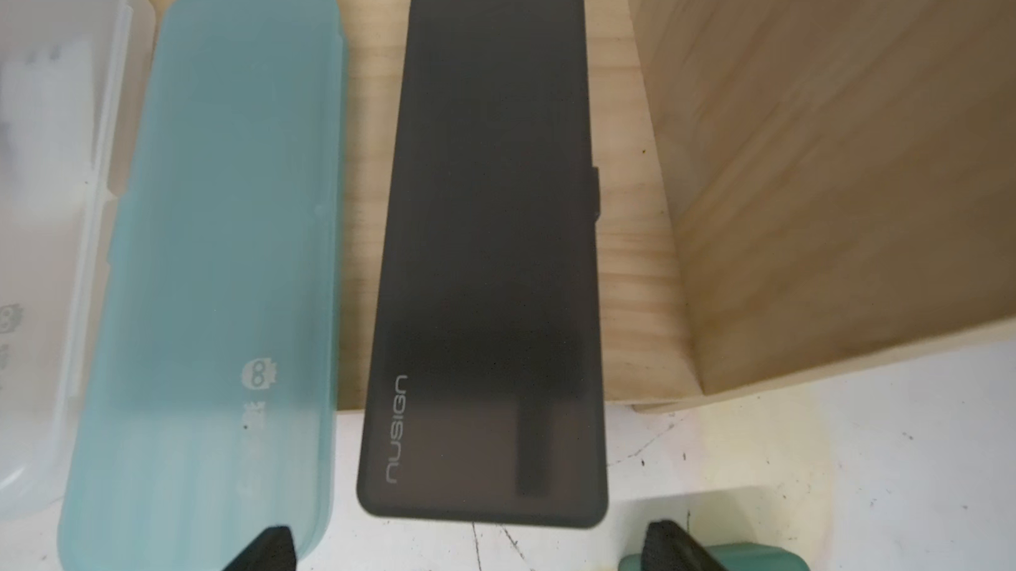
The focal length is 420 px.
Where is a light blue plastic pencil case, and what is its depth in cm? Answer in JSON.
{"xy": [221, 265], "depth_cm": 14.0}
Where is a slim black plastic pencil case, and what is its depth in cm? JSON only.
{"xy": [493, 233], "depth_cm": 13.4}
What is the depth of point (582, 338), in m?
0.12
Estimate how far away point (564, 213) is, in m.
0.14
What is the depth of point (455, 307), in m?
0.13
